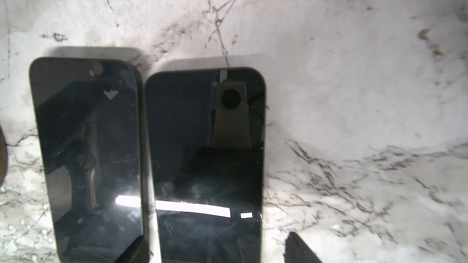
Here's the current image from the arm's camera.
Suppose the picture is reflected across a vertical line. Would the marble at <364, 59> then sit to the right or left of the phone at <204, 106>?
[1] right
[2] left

2

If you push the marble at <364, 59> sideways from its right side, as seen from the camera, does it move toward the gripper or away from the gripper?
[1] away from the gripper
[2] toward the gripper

2

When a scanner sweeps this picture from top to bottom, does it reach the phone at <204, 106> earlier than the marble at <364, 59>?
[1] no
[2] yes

1

